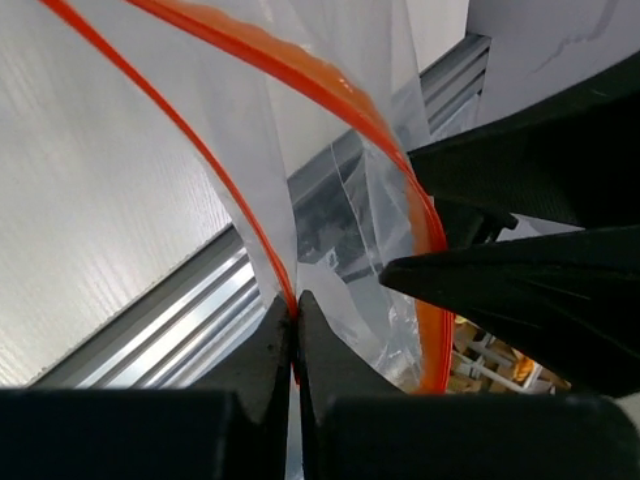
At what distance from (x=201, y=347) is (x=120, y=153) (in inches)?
7.64

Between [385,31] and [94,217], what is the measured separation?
11.87 inches

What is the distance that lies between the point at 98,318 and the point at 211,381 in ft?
0.865

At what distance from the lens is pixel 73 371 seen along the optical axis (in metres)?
0.315

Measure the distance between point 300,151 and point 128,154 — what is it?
0.549 feet

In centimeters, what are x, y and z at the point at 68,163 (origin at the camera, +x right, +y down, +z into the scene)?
(-13.0, -4.0, 25.4)

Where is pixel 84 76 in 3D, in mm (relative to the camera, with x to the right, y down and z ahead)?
(-116, -80, 241)

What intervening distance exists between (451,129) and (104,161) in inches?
19.76

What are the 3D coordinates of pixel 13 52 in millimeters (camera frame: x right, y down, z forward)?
(-133, -81, 211)

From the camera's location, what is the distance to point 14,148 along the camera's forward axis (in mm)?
228

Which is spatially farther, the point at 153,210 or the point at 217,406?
the point at 153,210

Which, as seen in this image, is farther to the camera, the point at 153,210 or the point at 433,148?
the point at 153,210

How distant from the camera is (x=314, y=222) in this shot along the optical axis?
0.459m

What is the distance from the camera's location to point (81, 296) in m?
0.295

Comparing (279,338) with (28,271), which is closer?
(279,338)

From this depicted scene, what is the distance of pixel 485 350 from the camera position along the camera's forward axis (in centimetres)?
413.1

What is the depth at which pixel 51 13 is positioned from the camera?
218 mm

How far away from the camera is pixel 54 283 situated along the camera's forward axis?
27.6 cm

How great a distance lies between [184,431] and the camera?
0.106 feet

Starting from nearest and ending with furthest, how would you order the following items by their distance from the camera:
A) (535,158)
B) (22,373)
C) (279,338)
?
1. (279,338)
2. (535,158)
3. (22,373)

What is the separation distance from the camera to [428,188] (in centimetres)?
17.8

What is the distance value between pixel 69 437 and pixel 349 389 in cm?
5.3

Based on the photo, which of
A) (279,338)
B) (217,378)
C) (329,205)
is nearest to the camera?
(217,378)
